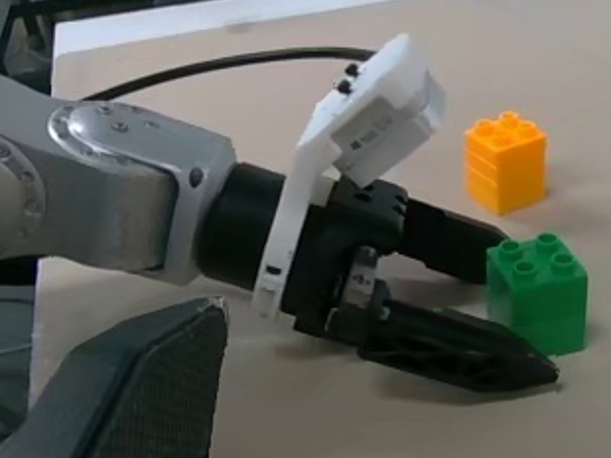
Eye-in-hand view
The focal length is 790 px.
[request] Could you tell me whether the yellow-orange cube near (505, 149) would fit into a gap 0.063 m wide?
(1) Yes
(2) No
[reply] 1
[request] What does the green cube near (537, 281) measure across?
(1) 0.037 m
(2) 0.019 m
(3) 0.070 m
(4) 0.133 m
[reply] 1
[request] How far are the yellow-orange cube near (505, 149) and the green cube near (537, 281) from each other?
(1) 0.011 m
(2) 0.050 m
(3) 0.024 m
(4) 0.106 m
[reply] 4
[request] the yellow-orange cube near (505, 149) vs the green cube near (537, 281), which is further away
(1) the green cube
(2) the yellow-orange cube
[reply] 2
